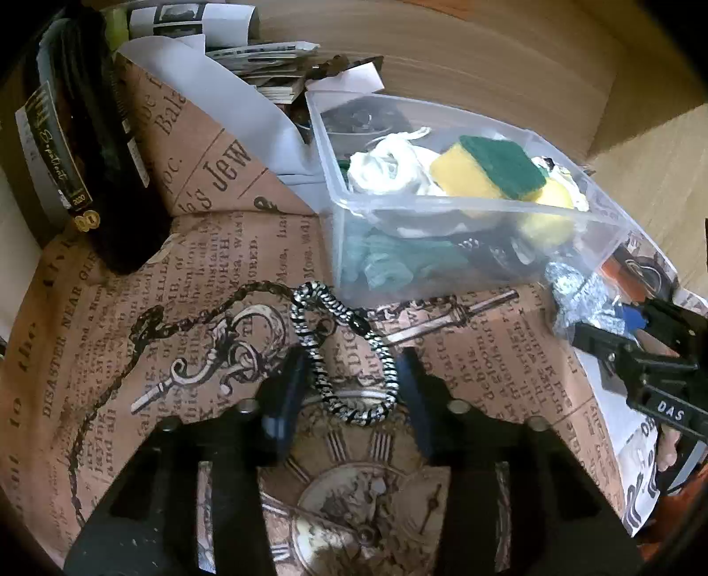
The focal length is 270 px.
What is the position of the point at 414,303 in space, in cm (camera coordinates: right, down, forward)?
(3.4, 1.0, 15.1)

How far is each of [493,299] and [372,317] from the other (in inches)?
3.18

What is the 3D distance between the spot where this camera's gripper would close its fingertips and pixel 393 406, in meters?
0.031

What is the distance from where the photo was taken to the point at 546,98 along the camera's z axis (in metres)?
0.262

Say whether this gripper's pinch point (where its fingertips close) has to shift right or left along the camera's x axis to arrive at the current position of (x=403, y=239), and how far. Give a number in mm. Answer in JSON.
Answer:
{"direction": "right", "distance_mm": 19}

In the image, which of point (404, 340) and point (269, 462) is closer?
point (269, 462)

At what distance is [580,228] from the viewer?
0.407 feet

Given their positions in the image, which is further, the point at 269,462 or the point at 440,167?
the point at 440,167

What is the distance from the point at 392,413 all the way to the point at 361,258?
6.9cm

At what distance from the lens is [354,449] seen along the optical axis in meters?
0.098

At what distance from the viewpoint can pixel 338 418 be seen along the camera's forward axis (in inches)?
4.23

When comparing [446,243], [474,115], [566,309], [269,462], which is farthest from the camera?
[474,115]

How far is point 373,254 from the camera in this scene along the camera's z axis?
109mm

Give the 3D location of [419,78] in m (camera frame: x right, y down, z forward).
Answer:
(0.082, -0.261, 0.261)

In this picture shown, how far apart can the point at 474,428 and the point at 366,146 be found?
24.6 centimetres

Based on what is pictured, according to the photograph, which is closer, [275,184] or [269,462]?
[269,462]

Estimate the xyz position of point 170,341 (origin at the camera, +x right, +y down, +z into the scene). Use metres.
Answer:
(-0.097, 0.029, 0.118)

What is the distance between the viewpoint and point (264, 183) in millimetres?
161

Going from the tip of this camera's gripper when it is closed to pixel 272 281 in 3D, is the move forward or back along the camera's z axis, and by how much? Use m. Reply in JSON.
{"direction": "forward", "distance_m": 0.022}

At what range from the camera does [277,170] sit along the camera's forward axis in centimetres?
21.0

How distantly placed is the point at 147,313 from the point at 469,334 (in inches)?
7.45

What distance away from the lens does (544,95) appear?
0.846ft

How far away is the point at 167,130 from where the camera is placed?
132mm

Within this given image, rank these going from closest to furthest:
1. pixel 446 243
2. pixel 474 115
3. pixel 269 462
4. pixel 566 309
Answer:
pixel 269 462 < pixel 446 243 < pixel 566 309 < pixel 474 115

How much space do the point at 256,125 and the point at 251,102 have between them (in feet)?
0.067

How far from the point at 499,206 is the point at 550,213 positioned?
0.038 metres

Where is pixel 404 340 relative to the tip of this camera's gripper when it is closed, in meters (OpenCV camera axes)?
(0.026, -0.006, 0.008)
